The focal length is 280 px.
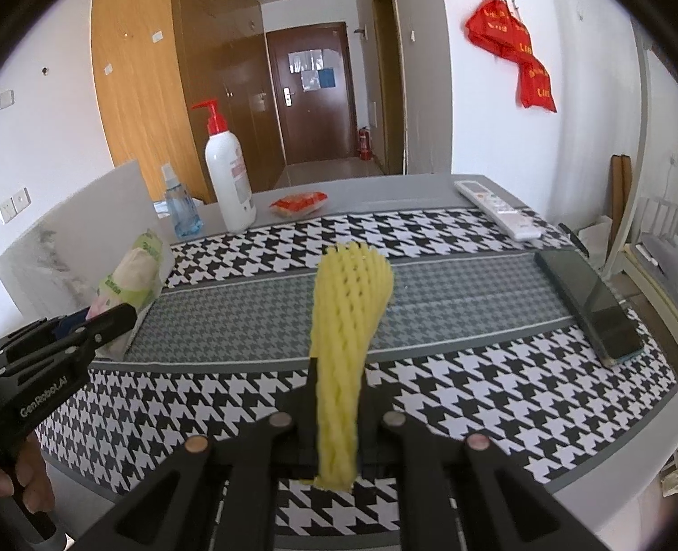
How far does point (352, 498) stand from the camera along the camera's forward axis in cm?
11.3

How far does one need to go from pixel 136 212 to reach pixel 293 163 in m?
3.747

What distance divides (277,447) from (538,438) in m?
0.165

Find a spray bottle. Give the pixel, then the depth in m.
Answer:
[180, 210], 0.377 m

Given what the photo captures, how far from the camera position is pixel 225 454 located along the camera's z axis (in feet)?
0.201

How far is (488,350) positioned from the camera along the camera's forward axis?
7.14 inches

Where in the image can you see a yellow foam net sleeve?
(343, 331)

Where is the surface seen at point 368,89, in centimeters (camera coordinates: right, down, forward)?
(36.3, -231.1, 282.8)

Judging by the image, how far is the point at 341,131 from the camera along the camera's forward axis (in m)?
3.382

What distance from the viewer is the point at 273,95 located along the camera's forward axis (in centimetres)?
300.4

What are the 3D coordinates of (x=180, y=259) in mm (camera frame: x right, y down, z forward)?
(-224, -27, 343)

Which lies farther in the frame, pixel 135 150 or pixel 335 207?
pixel 135 150

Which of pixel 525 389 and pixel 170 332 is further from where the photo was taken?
pixel 170 332

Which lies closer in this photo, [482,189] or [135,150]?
[482,189]

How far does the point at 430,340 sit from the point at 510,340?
0.068 m

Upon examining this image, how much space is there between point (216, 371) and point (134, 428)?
9.0cm

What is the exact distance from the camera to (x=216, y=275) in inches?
11.77

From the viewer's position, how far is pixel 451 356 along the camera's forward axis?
7.20 inches

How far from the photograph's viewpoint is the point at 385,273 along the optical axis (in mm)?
138

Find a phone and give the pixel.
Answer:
(591, 304)
